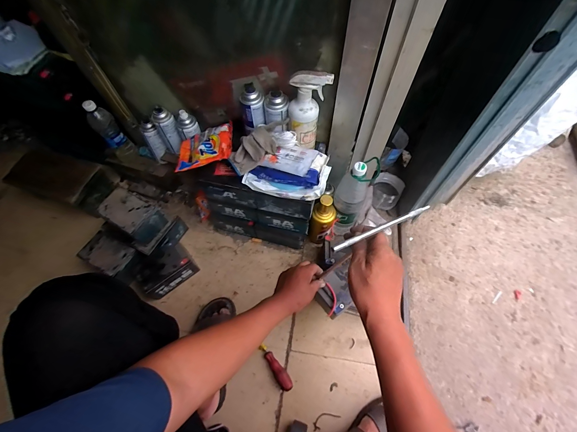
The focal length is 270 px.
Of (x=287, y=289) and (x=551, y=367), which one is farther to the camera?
(x=551, y=367)

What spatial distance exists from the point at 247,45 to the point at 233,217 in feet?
1.489

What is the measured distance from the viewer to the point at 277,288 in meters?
0.596

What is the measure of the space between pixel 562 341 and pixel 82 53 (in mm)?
1561

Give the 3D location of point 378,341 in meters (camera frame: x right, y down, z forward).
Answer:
(0.111, 0.156, 0.331)

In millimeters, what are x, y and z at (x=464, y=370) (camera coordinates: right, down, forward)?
(492, 432, 744)

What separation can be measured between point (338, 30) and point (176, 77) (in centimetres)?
43.2

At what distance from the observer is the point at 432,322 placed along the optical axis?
79.5cm

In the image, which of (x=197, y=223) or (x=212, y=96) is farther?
(x=197, y=223)

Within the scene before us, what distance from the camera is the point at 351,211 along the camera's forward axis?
78.9 cm

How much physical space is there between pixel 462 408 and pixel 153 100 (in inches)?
46.90

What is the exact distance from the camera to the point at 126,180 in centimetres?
99.1

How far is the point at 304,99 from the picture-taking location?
581 mm

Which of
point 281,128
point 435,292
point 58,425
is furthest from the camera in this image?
point 435,292

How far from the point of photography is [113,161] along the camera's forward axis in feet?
2.930

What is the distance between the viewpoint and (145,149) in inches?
35.00

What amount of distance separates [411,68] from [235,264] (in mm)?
694

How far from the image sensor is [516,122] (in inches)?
24.97

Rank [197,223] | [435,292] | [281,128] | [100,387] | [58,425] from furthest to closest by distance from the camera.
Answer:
[197,223], [435,292], [281,128], [100,387], [58,425]

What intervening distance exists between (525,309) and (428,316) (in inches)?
13.22

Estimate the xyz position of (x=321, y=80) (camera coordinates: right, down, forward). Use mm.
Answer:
(66, -276, 542)

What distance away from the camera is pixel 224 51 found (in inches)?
24.17
